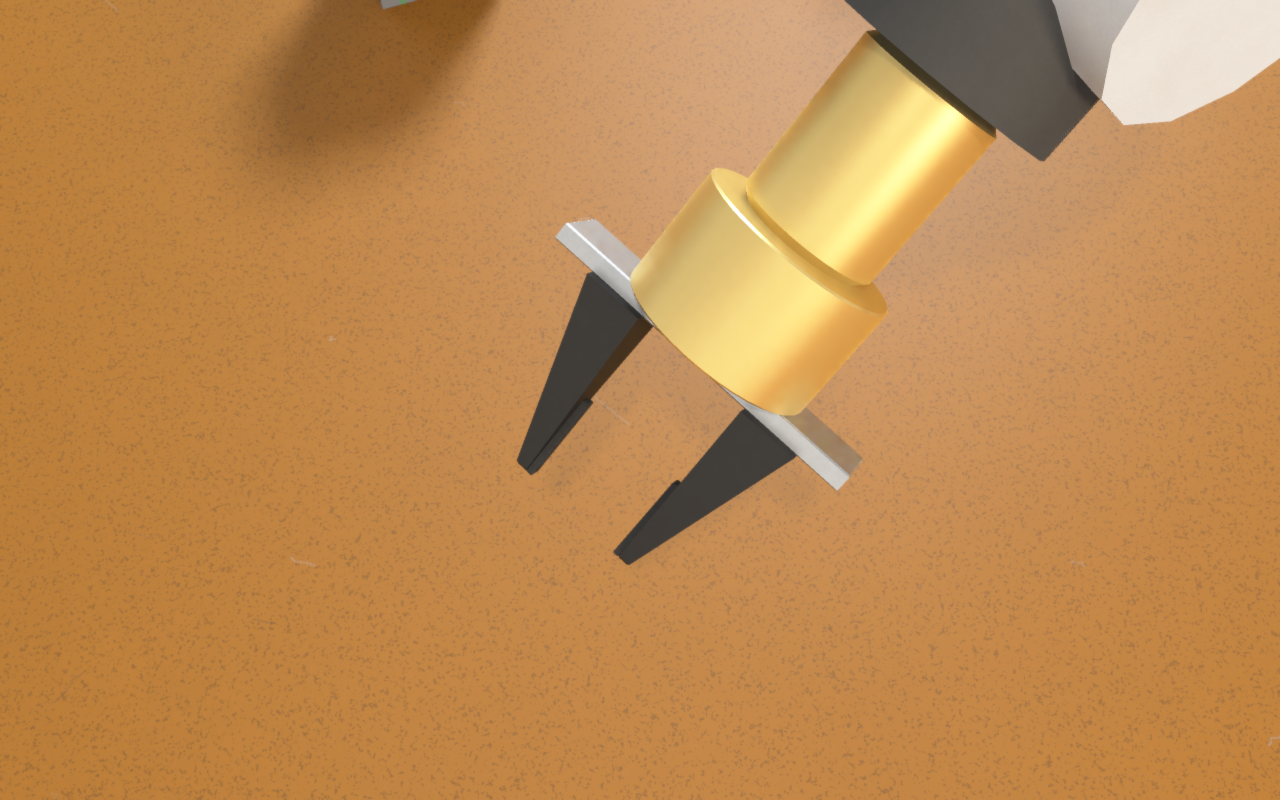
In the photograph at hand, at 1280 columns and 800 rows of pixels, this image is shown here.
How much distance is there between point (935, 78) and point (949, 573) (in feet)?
0.99

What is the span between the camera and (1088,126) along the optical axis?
2.244 feet

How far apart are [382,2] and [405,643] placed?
1.189ft

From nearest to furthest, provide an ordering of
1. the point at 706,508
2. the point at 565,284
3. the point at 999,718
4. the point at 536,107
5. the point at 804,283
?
1. the point at 804,283
2. the point at 706,508
3. the point at 999,718
4. the point at 565,284
5. the point at 536,107

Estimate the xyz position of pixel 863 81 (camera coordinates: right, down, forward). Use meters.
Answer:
(0.056, -0.080, 0.334)

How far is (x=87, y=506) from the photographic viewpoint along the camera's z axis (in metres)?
0.59

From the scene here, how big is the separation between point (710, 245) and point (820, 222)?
0.095 ft

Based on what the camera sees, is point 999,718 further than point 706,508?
Yes

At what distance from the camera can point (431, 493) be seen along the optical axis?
1.933 feet

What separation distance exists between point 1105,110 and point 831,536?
285 mm

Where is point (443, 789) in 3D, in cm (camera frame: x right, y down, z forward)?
(-7.8, 15.4, 52.7)

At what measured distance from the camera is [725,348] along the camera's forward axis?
34.6cm

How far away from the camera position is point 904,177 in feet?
1.10

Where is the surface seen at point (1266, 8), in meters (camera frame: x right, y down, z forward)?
(0.147, -0.092, 0.313)

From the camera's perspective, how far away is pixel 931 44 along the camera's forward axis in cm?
31.1

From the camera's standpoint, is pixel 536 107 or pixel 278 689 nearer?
pixel 278 689

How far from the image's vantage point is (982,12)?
307 mm

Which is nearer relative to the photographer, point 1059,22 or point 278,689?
point 1059,22

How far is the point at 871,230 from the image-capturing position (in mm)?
342

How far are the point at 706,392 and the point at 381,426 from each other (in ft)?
0.49

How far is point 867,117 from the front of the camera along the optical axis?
333 mm

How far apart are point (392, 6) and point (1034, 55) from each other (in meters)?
0.50

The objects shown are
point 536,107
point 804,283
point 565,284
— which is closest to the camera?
point 804,283
